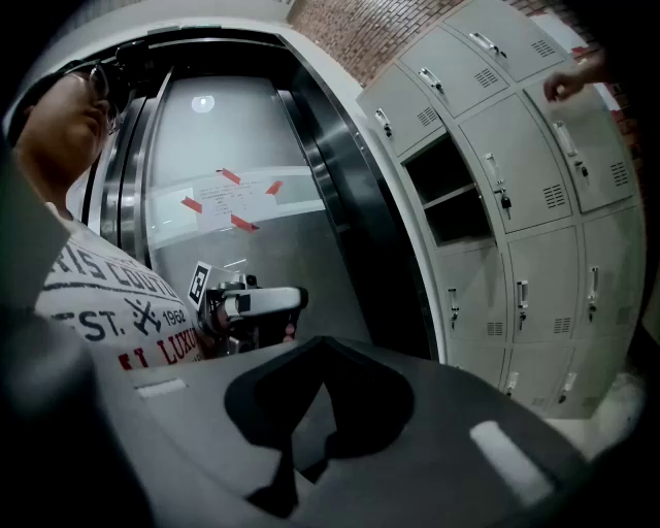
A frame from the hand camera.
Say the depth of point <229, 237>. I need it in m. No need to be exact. 0.47 m
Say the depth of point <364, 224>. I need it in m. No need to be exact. 0.66 m
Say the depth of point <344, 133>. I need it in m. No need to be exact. 0.56 m
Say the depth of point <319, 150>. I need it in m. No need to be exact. 0.72 m
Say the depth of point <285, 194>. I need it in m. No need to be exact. 0.60 m
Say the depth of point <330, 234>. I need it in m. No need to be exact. 0.68 m
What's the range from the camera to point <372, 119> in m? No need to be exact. 0.60 m
